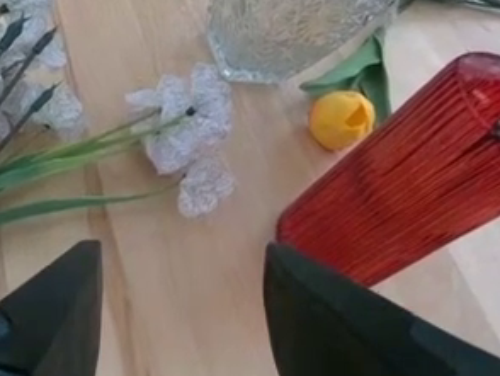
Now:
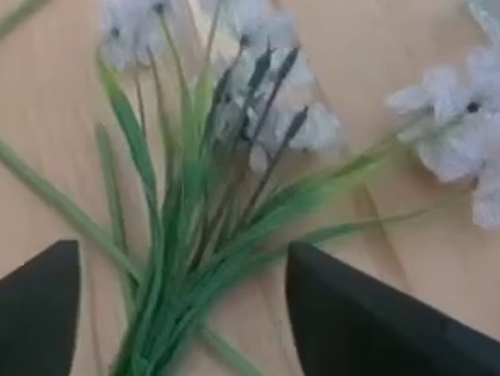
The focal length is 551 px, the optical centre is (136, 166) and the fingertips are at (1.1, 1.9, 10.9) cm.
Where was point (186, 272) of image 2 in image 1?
out of view
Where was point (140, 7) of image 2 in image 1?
out of view
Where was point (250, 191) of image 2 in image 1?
out of view
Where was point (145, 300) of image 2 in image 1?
out of view
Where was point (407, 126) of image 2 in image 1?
[138, 121]
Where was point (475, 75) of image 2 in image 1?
[195, 85]
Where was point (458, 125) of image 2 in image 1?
[177, 125]
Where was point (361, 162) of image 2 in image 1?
[95, 145]
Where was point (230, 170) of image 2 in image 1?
out of view
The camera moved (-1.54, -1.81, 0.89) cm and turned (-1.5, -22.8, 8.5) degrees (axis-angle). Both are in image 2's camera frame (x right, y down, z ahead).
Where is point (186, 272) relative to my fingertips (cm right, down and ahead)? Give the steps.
In image 1: out of view, so can't triangulate
Depth by eye ≈ 19.3 cm
Right of the camera = (x - centre x) * depth / focal length = (186 - 136) * 19.3 / 551 = 1.8 cm
Down from the camera = (y - centre y) * depth / focal length = (272 - 166) * 19.3 / 551 = 3.7 cm
From the fingertips = (right, down, depth) - fingertips = (1.8, 3.7, 19.3) - (1.1, 1.9, 10.9) = (0.7, 1.8, 8.4) cm
Between the fingers? no
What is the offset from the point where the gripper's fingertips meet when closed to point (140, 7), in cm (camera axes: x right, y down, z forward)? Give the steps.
In image 1: out of view, so can't triangulate
Depth by eye ≈ 22.3 cm
Right of the camera = (x - centre x) * depth / focal length = (140 - 136) * 22.3 / 551 = 0.2 cm
Down from the camera = (y - centre y) * depth / focal length = (7 - 166) * 22.3 / 551 = -6.4 cm
From the fingertips = (right, down, depth) - fingertips = (0.2, -6.4, 22.3) - (1.1, 1.9, 10.9) = (-0.9, -8.3, 11.4) cm
Between the fingers? no
